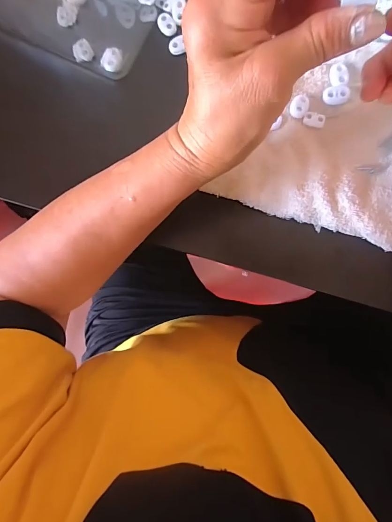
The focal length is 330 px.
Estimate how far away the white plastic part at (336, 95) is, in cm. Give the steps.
Endpoints: (322, 95), (350, 95)
Real span ≈ 2.5 cm
Apparent span = 350 − 322 = 28 px
Depth = focal length × real span / apparent span = 330 × 2.5 / 28 = 29.5 cm
